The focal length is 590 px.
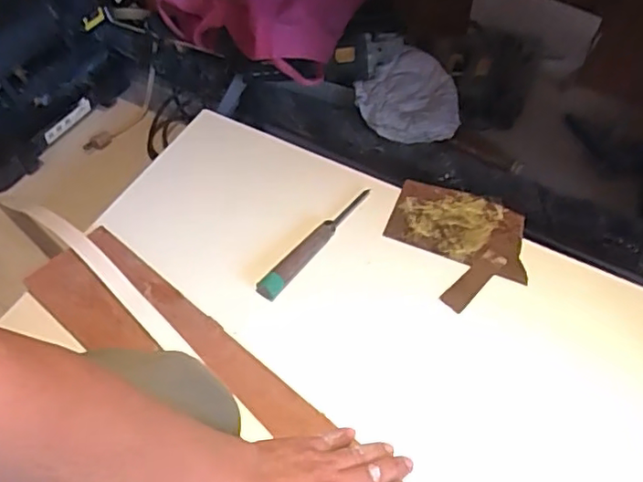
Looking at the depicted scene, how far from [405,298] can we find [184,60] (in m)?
0.551

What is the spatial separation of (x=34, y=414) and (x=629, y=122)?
965 millimetres

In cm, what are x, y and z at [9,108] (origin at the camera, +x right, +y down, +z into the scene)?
(-53.5, -22.8, 101.5)

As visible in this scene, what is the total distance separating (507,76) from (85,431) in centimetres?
87.1

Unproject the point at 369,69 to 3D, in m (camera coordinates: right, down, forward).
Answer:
(0.076, -0.272, 0.940)

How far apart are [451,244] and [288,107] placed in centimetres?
38.9

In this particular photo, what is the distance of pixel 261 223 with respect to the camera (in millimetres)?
746

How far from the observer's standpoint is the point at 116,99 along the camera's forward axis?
105.2cm

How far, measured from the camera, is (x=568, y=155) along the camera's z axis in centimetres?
97.7

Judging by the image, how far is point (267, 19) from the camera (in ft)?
2.513

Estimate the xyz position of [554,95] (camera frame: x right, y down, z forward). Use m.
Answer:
(0.413, -0.258, 1.047)

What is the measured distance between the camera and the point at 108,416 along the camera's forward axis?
315 mm

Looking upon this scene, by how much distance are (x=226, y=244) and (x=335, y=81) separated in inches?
14.37

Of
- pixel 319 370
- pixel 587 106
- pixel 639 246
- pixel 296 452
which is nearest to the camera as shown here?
pixel 296 452

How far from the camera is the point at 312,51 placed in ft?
2.662

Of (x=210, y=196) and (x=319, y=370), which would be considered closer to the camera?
(x=210, y=196)

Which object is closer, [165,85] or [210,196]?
[210,196]

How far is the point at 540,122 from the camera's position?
101.0cm

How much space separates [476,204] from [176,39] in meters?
0.565

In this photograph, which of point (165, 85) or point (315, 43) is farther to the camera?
point (165, 85)

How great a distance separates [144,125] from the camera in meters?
1.015

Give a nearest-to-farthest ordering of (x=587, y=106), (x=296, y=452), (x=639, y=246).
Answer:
(x=296, y=452)
(x=639, y=246)
(x=587, y=106)

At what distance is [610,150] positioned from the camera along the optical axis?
3.077 feet
